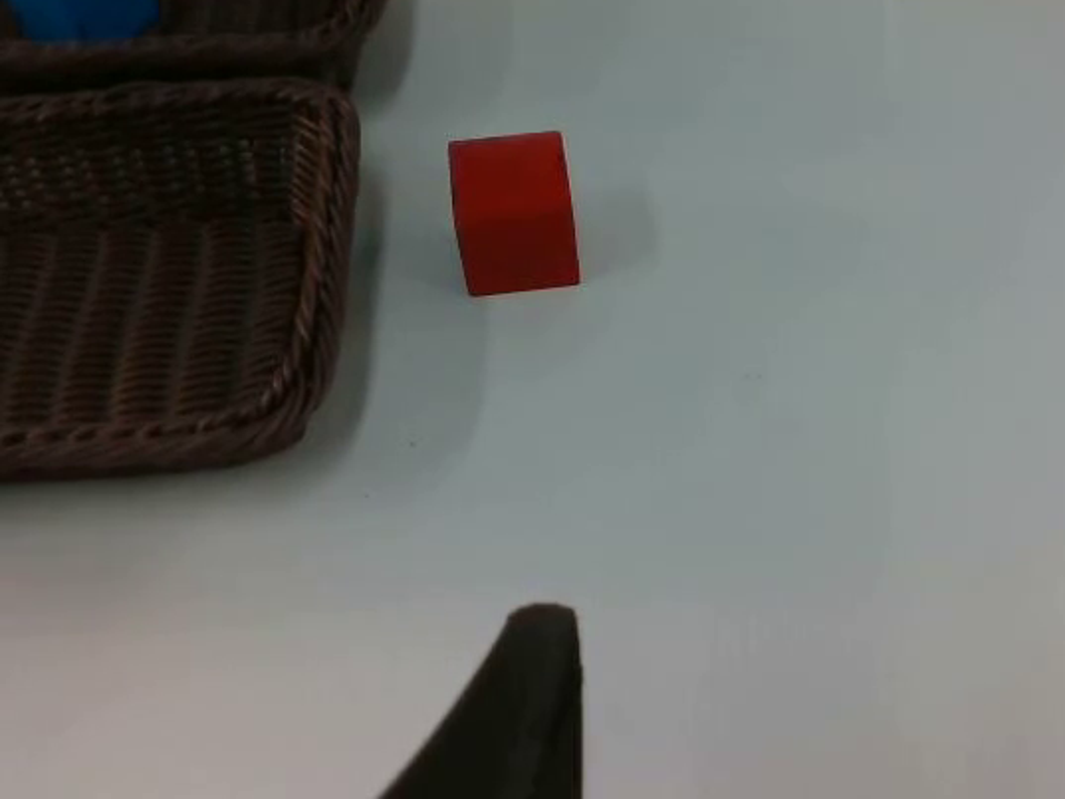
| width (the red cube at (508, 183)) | 4.8 centimeters. |
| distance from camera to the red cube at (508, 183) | 49.8 centimeters. |
